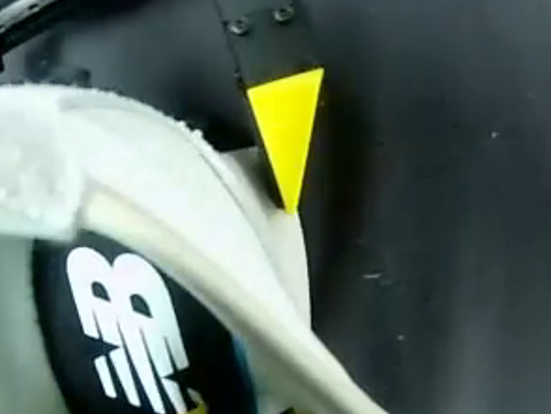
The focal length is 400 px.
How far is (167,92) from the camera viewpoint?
0.459 feet

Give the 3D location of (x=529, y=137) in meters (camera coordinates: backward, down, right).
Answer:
(-0.119, -0.028, 0.091)

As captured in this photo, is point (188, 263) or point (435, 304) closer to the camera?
point (188, 263)

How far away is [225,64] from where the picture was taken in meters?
0.14

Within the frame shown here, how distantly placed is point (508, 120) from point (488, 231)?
0.04 m

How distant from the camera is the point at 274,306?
0.07m

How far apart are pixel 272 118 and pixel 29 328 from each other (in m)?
0.09

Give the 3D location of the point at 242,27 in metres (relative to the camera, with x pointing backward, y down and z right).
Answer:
(-0.099, -0.049, -0.008)

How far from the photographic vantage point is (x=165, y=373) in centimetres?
9.7

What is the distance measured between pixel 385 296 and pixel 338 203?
1.34 inches

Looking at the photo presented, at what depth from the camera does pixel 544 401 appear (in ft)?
0.37

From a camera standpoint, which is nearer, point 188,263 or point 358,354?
point 188,263

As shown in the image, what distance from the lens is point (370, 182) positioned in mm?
126

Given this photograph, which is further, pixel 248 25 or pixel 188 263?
pixel 248 25

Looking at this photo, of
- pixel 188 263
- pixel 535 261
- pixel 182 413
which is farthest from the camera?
pixel 535 261

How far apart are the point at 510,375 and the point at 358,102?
110 mm

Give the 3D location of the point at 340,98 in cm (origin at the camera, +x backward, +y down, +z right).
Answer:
(-12.9, -3.7, 2.2)

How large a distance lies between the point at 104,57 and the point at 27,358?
120mm

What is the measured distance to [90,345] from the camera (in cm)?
9.6

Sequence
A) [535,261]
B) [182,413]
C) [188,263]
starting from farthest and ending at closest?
[535,261] → [182,413] → [188,263]

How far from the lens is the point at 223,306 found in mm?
66

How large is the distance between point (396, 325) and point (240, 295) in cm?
7.6

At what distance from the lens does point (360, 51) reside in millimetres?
130
